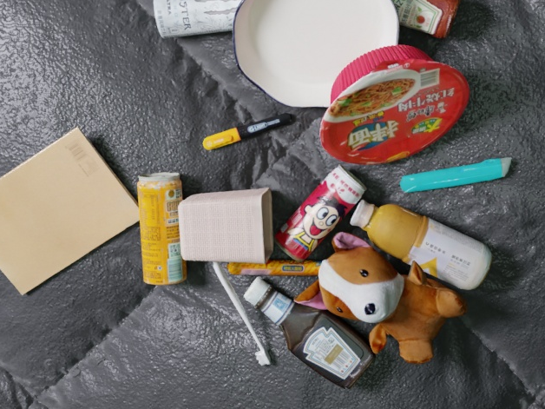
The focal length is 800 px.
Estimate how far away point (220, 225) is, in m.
1.004
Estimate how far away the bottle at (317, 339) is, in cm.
109.3
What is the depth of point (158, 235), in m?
1.035
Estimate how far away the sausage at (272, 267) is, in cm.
108.9
